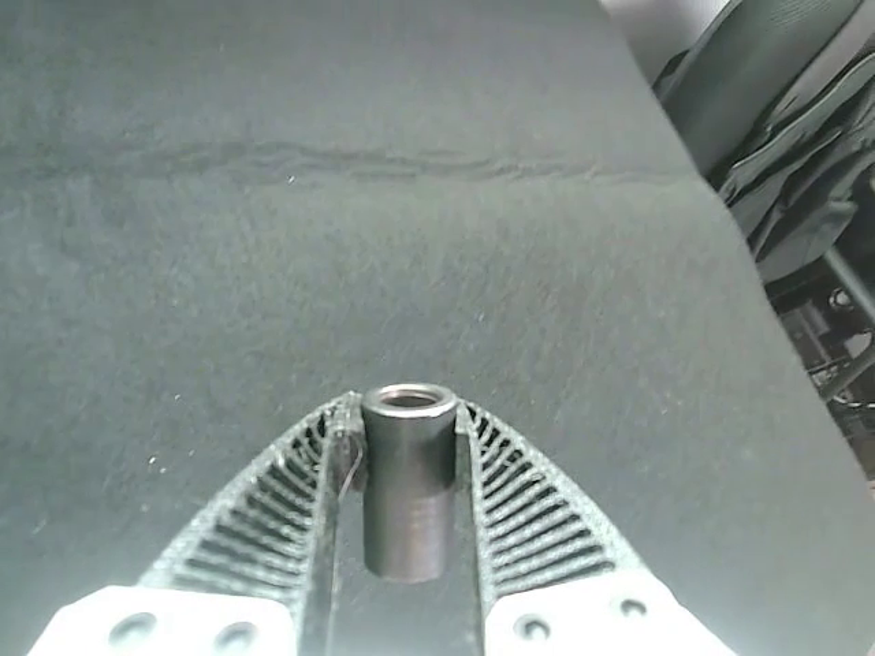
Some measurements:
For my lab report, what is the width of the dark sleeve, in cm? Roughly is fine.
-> 2 cm
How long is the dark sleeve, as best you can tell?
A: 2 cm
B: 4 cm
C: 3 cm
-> B
